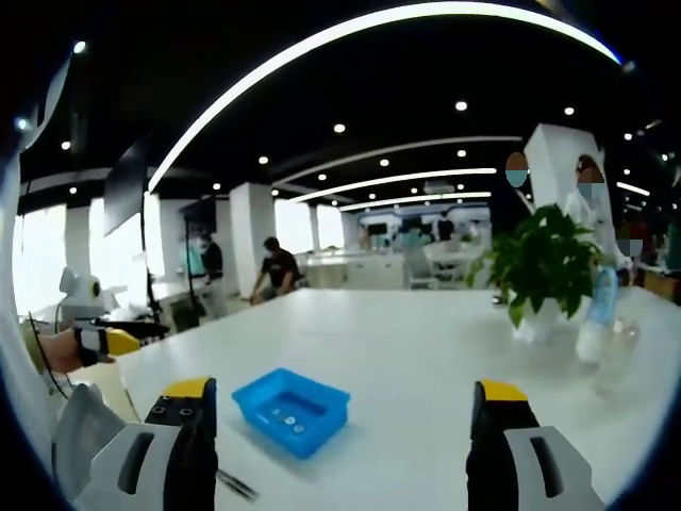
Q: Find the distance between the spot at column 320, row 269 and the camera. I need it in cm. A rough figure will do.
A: Its depth is about 377 centimetres.
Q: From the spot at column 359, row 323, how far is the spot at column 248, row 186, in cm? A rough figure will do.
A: My estimate is 389 centimetres.
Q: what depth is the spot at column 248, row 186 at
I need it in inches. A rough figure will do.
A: The camera is 146 inches from the spot at column 248, row 186.
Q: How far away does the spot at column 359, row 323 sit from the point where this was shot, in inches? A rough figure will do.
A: Looks like 30 inches.
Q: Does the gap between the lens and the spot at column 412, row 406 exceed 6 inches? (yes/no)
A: yes
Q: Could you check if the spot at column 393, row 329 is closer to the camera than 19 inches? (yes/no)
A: no
